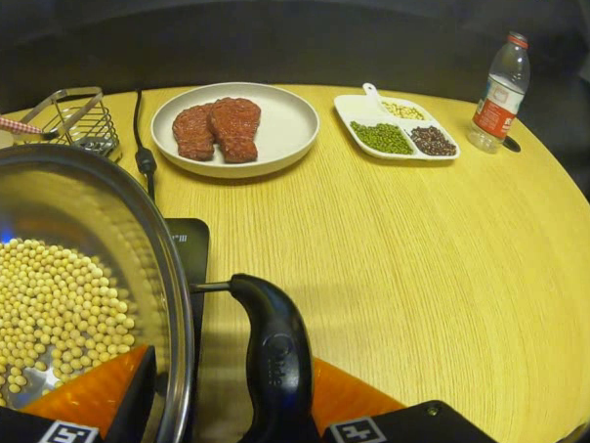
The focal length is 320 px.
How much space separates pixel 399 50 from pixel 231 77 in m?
0.300

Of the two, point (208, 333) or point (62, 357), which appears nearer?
point (62, 357)

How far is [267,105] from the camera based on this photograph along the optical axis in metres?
0.417

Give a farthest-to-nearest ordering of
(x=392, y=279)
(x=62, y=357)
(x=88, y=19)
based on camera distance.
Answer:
1. (x=88, y=19)
2. (x=392, y=279)
3. (x=62, y=357)

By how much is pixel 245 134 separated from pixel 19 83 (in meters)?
0.452

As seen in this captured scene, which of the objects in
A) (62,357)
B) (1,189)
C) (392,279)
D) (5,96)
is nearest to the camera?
(62,357)

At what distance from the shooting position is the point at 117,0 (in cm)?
29.3

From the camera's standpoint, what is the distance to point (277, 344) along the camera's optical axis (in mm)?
106

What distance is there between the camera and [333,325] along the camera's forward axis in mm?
230

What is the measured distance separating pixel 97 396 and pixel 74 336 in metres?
0.089

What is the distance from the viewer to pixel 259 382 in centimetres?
9.7

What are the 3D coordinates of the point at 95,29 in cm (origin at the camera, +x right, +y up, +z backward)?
(-27.8, 34.4, -32.2)

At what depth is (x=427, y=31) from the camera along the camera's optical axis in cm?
41.4

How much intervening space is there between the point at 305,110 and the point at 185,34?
0.230 metres

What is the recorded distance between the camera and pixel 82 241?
0.169 metres

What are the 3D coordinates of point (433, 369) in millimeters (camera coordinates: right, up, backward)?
(120, -128, -208)

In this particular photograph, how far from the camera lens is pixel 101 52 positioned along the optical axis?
0.359 m

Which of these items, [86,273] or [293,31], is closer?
[86,273]

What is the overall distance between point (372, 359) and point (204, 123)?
33.4cm

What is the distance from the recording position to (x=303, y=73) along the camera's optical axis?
47.5 centimetres

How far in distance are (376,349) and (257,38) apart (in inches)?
18.85

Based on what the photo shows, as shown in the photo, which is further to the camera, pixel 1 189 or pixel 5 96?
pixel 5 96

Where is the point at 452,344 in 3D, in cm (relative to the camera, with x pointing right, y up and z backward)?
(14.1, -11.2, -22.2)
